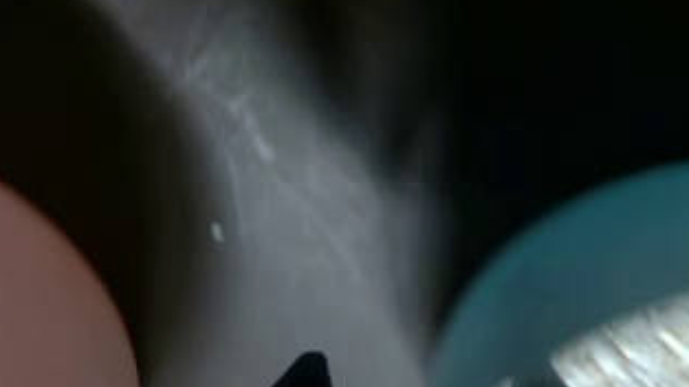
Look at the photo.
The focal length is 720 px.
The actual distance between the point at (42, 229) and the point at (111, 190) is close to 0.014 metres.
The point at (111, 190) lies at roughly 0.135 metres from the camera.
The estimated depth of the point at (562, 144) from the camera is 0.121 metres.
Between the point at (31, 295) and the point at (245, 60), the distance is 0.048 metres.
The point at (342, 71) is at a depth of 0.119 metres.
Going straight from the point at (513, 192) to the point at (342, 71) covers 0.038 metres.
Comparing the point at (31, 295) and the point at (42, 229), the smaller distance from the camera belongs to the point at (31, 295).
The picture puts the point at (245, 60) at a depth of 0.120 metres.
